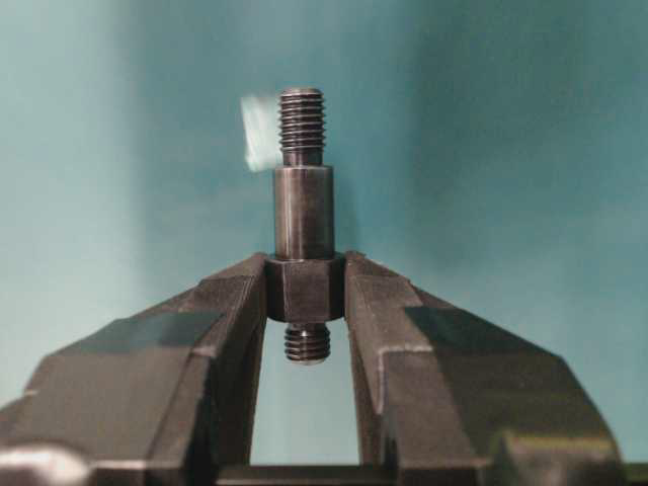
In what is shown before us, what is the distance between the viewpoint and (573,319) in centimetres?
20.0

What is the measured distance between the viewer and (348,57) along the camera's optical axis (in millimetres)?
177

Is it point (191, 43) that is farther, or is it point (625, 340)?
point (625, 340)

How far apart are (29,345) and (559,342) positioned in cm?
15.8

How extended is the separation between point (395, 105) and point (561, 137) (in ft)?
0.160

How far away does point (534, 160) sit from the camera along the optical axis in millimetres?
188

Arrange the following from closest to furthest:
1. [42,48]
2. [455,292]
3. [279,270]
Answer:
[279,270], [42,48], [455,292]

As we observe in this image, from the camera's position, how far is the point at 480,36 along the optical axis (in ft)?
0.584

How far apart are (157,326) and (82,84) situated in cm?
10.7

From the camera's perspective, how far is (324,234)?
0.501 ft

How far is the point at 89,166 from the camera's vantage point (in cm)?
18.0

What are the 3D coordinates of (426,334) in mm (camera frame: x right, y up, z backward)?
(15, -11, -90)

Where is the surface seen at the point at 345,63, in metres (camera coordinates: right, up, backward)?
(0.007, 0.051, -0.178)

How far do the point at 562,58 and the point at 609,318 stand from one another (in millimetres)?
79

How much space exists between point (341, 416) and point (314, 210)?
0.260 ft

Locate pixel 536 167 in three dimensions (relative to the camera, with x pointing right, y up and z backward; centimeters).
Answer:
(6.2, 2.4, -18.8)

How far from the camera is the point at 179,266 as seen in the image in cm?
18.9

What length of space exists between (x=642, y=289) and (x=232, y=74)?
0.137 metres

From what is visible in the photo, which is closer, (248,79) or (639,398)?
(248,79)

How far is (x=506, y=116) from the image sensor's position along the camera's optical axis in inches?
7.25

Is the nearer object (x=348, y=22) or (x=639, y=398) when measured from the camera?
(x=348, y=22)

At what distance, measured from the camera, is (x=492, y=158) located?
187 millimetres

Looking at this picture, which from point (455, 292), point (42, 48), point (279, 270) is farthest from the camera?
point (455, 292)
